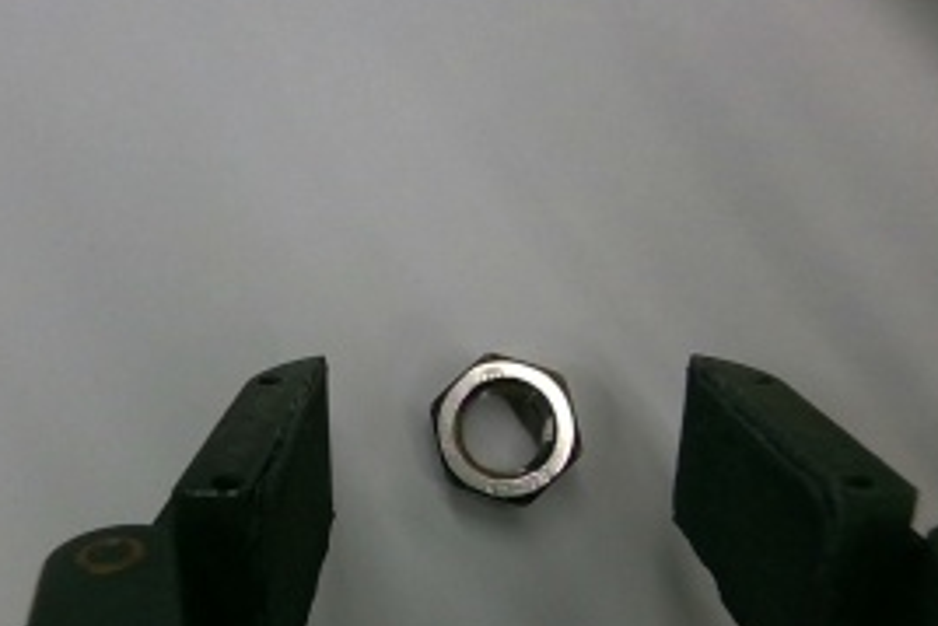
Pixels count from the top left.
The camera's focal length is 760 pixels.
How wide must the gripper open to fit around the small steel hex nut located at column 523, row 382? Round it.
About 0.02 metres
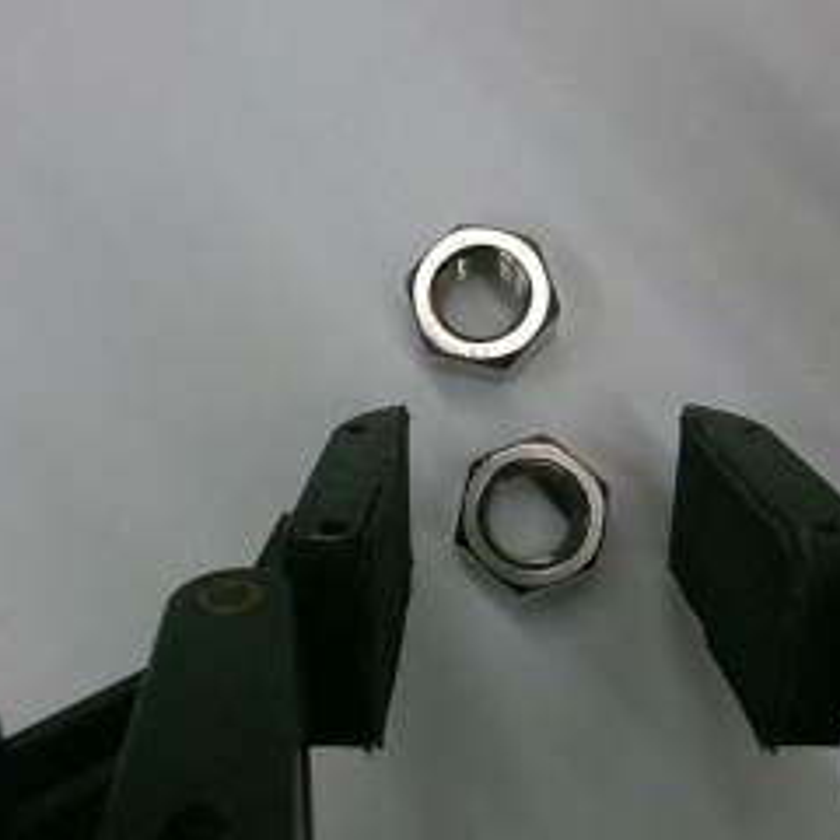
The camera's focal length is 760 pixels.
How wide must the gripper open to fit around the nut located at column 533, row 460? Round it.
About 0.02 metres
